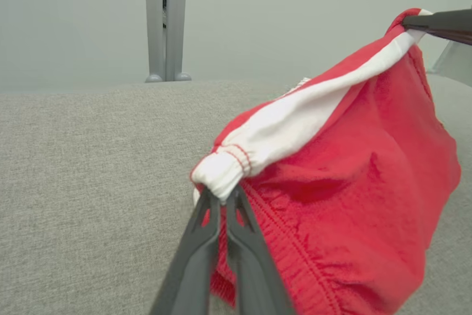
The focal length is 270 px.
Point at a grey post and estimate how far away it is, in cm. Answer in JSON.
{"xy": [165, 34], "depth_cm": 56.8}
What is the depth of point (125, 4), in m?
0.502
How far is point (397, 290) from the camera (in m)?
0.125
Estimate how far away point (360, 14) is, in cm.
70.3
